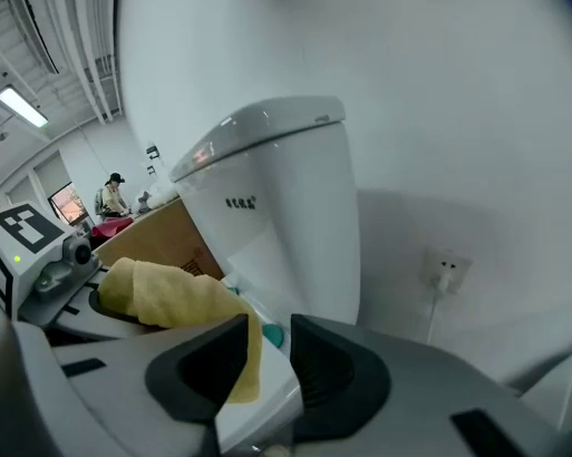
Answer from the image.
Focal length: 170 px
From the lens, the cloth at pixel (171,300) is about 9.9 cm away.
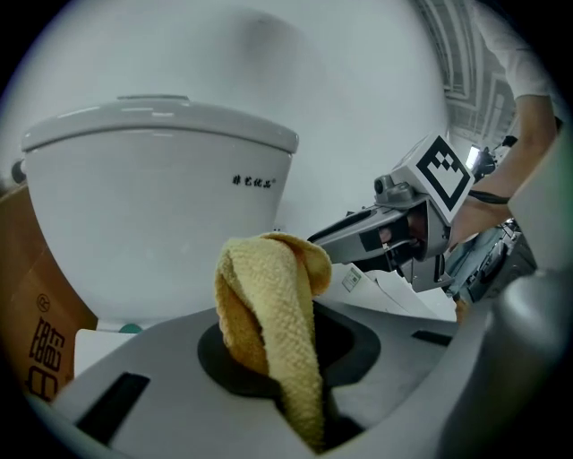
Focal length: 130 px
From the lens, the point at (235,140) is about 11.1 cm away.
